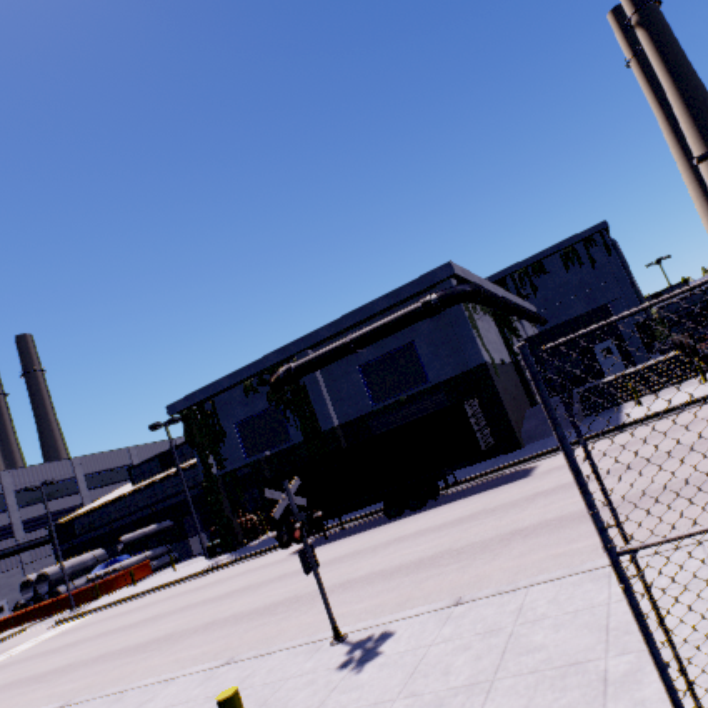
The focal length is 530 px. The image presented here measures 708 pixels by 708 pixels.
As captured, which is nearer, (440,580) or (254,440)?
(440,580)

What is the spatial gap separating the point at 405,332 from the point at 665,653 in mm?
26293

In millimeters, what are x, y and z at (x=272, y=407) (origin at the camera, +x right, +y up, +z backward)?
(-5065, -3427, -35154)

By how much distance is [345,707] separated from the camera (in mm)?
6634

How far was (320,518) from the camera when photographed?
32.5ft

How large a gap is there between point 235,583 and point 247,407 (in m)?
14.6

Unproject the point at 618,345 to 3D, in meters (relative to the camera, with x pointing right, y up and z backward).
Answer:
(19.68, 0.62, -37.65)

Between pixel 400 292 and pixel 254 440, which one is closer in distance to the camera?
pixel 400 292

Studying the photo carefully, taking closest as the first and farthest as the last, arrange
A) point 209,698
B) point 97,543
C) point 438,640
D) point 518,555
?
point 438,640
point 209,698
point 518,555
point 97,543

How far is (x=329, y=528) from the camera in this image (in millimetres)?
27594

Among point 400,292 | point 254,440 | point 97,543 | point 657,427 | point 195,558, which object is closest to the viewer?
point 657,427

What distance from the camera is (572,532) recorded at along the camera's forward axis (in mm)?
10636

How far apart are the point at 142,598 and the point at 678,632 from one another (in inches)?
1296

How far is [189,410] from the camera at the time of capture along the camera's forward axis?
3738 cm

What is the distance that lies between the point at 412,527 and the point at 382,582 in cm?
615

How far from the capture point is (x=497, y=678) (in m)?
5.72

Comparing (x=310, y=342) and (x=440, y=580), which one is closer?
(x=440, y=580)

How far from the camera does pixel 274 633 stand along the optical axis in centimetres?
1250

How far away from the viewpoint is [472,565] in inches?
444

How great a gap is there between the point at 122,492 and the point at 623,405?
4883 centimetres

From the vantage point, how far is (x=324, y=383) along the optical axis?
1311 inches

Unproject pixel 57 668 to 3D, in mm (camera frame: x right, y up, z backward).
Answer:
(-10266, -11048, -19950)

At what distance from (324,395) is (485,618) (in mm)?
25596
